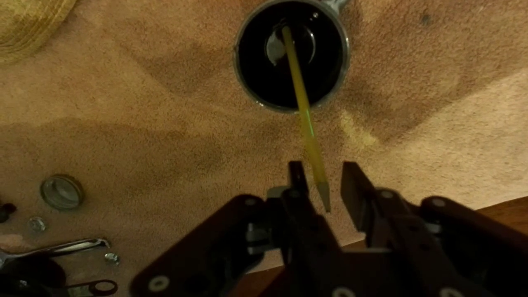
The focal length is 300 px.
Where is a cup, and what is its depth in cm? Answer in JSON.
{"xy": [308, 15], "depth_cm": 21.5}
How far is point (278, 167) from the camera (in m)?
0.319
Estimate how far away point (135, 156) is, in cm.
32.4
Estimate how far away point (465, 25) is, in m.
0.257
